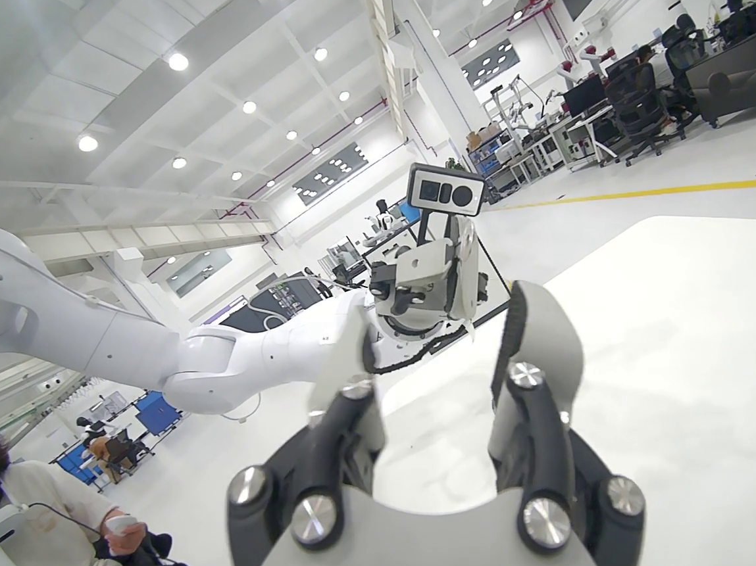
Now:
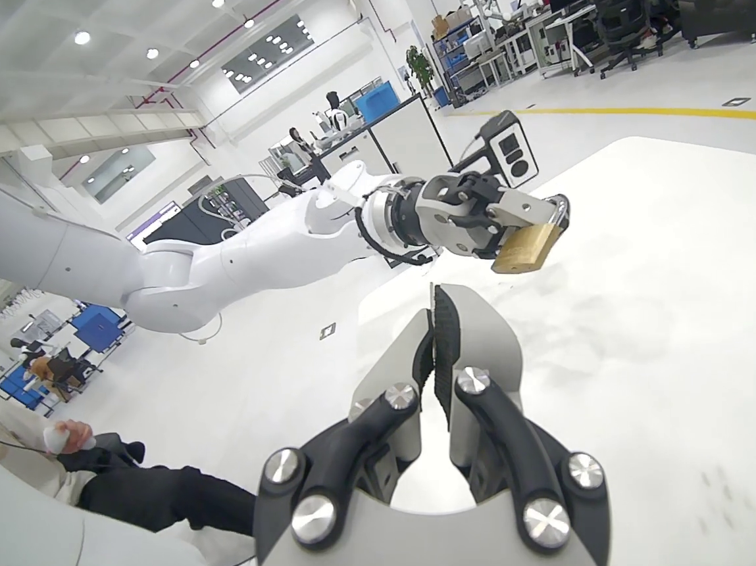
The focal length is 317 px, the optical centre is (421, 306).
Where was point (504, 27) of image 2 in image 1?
[531, 134]
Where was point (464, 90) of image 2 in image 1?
[498, 189]
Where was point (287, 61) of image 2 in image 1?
[346, 178]
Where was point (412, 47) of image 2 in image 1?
[451, 159]
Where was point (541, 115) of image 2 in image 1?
[572, 204]
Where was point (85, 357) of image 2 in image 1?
[141, 440]
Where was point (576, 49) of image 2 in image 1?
[599, 144]
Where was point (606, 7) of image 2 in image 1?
[623, 105]
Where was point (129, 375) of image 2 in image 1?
[178, 459]
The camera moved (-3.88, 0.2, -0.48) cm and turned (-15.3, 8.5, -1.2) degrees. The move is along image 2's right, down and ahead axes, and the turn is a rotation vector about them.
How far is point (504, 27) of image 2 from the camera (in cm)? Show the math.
Match in image 1: (531, 134)
Lens distortion: too large to triangulate
Estimated depth ≈ 429.7 cm
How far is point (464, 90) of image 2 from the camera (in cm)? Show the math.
Match in image 1: (498, 189)
Lens distortion: small
With the camera's turn undone = (498, 189) rotated by (15.3, -8.5, 1.2) degrees = (461, 86)
Parallax in y = 86 − 90 = -4 px, too small to triangulate
Estimated depth ≈ 509.0 cm
